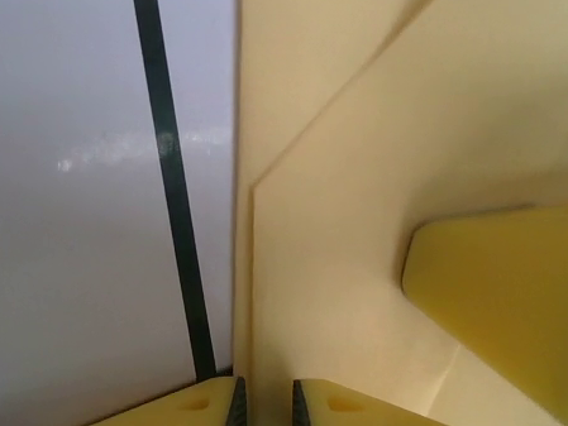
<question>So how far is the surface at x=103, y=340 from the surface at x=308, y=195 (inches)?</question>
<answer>around 1.8 in</answer>
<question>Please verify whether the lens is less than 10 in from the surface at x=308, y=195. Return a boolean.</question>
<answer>true</answer>
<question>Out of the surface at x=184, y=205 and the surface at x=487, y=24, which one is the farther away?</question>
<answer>the surface at x=487, y=24</answer>
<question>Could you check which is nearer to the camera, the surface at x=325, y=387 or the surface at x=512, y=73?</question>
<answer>the surface at x=325, y=387</answer>
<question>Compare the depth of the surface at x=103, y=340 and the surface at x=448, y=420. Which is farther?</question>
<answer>the surface at x=448, y=420</answer>
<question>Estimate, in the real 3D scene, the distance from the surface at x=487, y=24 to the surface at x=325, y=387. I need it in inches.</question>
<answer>around 3.6 in</answer>
